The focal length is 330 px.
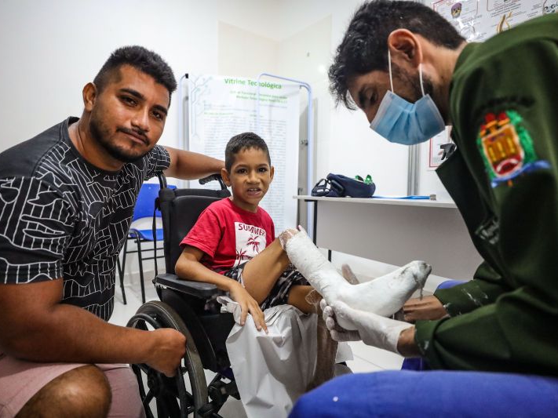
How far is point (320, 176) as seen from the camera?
3405mm

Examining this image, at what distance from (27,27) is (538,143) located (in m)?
3.09

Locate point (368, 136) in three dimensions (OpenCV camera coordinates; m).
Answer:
(0.76, -0.62, 2.83)

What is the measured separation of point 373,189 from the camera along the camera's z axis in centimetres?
232

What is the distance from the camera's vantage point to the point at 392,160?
8.76 feet

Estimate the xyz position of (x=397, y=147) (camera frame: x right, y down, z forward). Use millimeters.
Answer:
(924, -485, 2605)

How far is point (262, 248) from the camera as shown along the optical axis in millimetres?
1289

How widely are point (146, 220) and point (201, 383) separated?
2.24 m

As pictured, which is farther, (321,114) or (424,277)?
(321,114)

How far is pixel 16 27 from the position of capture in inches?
88.7

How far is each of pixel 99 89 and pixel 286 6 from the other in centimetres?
336

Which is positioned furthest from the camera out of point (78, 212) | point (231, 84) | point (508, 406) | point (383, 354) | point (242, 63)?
point (242, 63)

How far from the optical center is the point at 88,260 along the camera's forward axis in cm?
93

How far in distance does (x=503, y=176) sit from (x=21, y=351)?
3.18 ft

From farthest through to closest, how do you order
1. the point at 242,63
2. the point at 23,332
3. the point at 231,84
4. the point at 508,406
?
the point at 242,63 → the point at 231,84 → the point at 23,332 → the point at 508,406

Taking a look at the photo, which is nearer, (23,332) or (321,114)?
(23,332)

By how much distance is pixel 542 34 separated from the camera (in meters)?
0.45

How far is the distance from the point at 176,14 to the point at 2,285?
121 inches

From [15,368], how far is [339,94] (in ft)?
3.38

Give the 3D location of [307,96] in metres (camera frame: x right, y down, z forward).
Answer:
(0.29, -1.17, 3.45)

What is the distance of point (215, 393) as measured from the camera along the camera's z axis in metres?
0.95

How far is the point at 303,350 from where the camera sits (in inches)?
40.3
